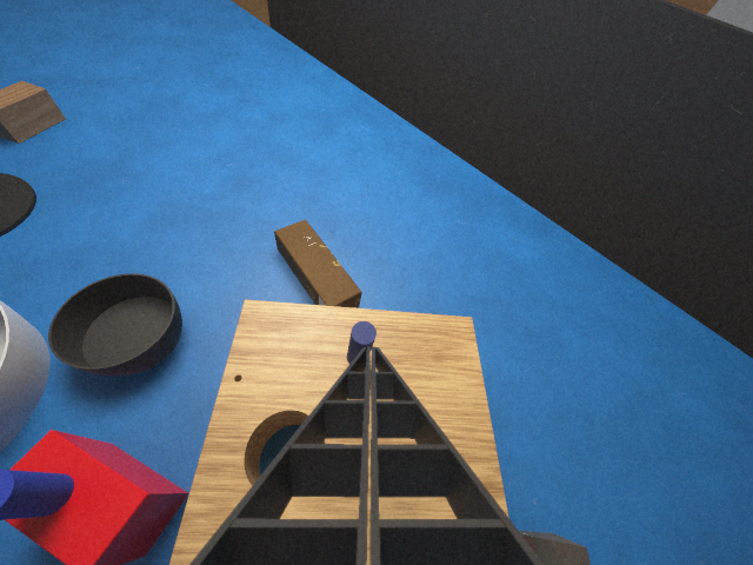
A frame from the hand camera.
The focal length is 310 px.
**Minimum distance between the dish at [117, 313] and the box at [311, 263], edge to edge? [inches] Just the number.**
4

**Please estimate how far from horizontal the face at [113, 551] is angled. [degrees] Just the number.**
90

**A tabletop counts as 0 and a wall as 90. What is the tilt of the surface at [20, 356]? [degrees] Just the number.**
87

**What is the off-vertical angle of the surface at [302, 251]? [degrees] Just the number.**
90

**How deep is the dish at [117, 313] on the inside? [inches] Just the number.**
1

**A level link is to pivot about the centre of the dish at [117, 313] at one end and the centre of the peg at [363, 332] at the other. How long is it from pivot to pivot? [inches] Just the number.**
7

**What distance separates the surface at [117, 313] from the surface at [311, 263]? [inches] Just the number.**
6

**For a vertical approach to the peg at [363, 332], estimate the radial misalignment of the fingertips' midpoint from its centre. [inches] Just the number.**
1

